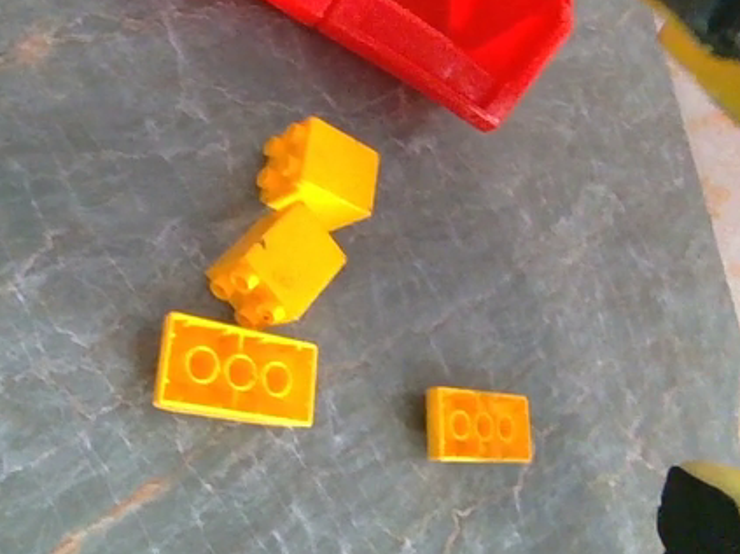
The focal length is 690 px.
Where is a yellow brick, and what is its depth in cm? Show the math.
Location: (235, 371)
Edge pixels: (230, 418), (245, 330)
Span in pixels = √((245 − 230)² + (418 − 330)²) = 89 px
Real span ≈ 3.3 cm
Distance = focal length × real span ÷ span in pixels = 690 × 3.3 ÷ 89 = 25.6 cm
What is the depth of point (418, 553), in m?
0.309
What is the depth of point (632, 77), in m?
0.563
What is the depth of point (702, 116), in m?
0.624
